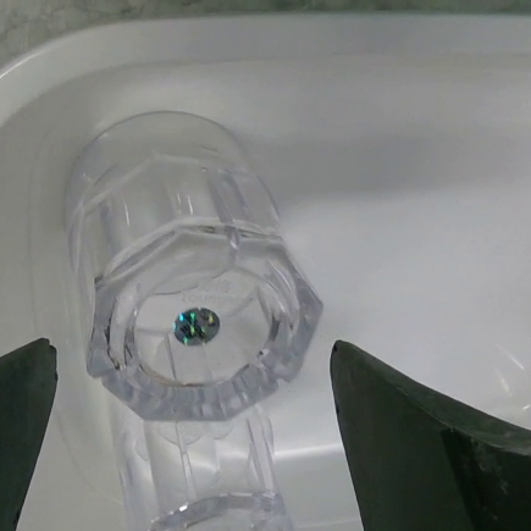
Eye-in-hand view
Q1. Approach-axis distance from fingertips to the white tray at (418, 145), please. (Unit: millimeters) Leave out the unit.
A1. 103

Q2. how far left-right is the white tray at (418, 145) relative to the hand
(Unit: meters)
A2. 0.096 to the right

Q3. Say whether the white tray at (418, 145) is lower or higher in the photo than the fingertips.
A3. higher

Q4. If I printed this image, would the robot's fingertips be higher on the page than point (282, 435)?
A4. yes

